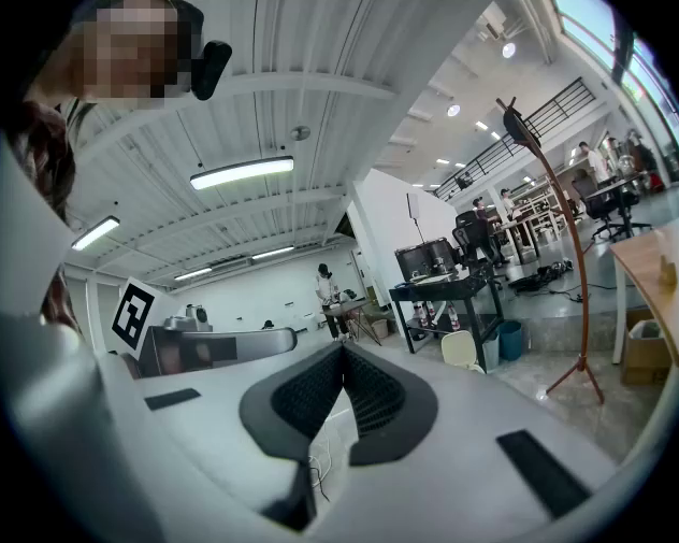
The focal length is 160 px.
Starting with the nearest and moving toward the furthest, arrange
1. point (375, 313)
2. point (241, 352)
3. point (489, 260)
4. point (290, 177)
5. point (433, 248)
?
point (241, 352) → point (489, 260) → point (290, 177) → point (433, 248) → point (375, 313)

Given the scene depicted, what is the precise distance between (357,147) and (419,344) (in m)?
2.934

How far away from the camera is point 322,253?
5677mm

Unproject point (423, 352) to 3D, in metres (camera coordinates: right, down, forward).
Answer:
(1.027, 0.997, 1.749)

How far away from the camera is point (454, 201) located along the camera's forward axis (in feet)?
17.205

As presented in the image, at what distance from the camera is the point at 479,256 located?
1789mm

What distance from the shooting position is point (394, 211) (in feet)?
10.925

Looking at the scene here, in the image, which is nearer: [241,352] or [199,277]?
[241,352]

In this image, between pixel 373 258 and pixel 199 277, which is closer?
pixel 373 258

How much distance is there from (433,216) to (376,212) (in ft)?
7.945

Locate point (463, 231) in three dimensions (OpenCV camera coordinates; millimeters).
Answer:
(1695, -533, 1855)

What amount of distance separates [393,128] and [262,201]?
2.295 m

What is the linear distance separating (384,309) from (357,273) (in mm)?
2442

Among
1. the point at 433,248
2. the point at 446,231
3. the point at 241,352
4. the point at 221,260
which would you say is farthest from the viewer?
the point at 221,260

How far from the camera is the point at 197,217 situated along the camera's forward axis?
218.8 cm

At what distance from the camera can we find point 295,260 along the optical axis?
5.431 meters

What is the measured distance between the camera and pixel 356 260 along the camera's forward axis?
562.4 centimetres

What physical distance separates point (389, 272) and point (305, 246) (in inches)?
144.83

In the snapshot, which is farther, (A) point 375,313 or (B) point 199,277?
(B) point 199,277

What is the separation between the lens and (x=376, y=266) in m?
3.197

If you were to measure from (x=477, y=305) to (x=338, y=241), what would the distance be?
4535mm

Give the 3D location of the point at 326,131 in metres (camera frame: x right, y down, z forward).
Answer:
(-0.175, -1.723, 1.621)

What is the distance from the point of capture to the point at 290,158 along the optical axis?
156.3 cm
